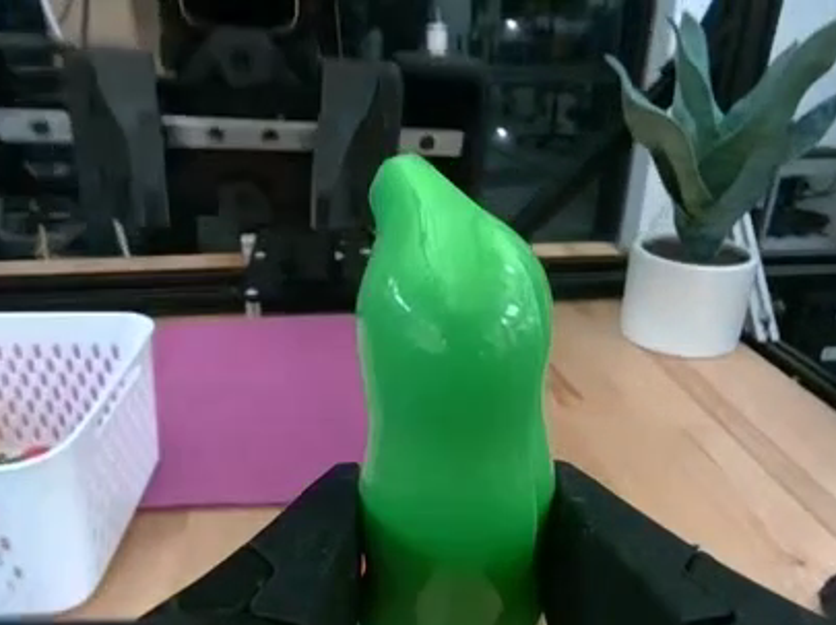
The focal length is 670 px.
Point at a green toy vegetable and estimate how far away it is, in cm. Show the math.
Pixel: (455, 308)
Opposite edges: (368, 447), (548, 449)
Span in the image = √((548 - 368)² + (449 - 447)²) = 180 px
Real span ≈ 2.4 cm
Depth = focal length · real span / span in the image = 670 · 2.4 / 180 = 8.9 cm
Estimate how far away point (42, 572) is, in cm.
26.3
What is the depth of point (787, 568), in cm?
31.5
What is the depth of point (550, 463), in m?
0.094
